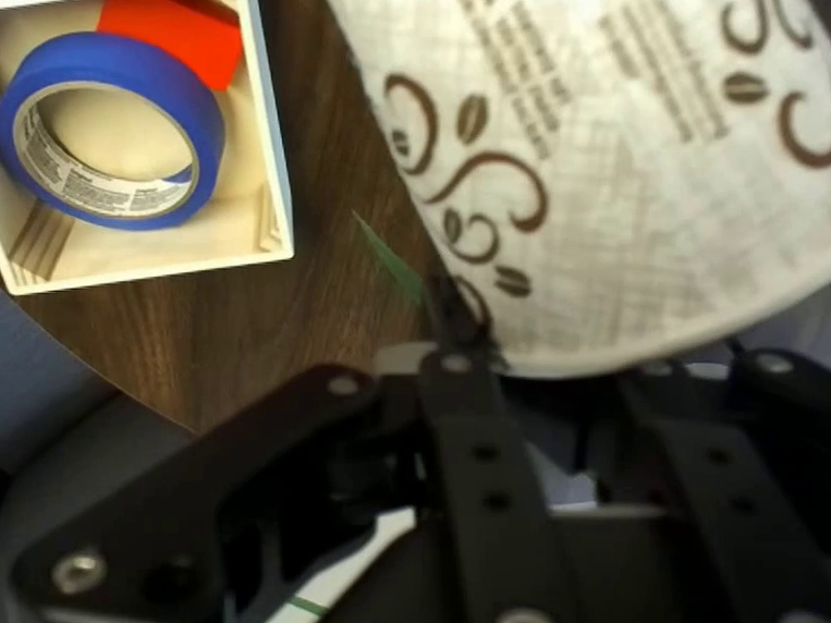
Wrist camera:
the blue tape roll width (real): 0.09 m
